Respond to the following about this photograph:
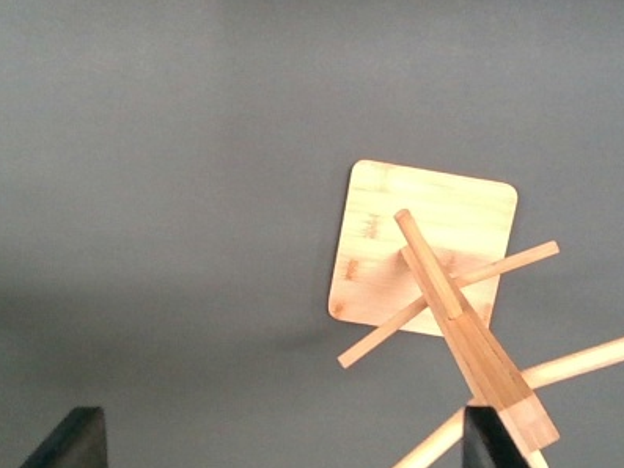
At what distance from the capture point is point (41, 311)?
0.624 m

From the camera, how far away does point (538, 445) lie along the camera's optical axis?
10.73 inches

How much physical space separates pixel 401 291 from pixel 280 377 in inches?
6.10

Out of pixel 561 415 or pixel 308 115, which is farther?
pixel 561 415

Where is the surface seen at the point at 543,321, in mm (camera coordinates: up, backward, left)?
(-88, -621, -235)

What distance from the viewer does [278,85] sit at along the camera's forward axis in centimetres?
57.9

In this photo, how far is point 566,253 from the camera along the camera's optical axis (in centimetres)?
60.7

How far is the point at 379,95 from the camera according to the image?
1.902 feet

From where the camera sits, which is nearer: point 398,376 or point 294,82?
point 294,82

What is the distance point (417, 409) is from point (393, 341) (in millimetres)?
78

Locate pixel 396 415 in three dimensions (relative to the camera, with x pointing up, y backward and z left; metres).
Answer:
(-0.189, -0.641, -0.089)

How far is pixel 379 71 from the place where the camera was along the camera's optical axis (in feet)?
1.888

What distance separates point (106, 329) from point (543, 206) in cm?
45.7

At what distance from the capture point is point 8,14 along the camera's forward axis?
0.570 meters

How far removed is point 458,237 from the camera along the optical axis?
59.6 cm

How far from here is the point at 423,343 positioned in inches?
24.65

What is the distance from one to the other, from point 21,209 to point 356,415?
400 mm

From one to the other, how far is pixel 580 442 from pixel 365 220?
0.332 meters

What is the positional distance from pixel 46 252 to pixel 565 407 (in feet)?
1.827

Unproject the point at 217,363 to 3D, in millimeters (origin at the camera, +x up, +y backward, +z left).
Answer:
(-133, -632, 97)

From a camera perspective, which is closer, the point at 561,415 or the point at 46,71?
the point at 46,71
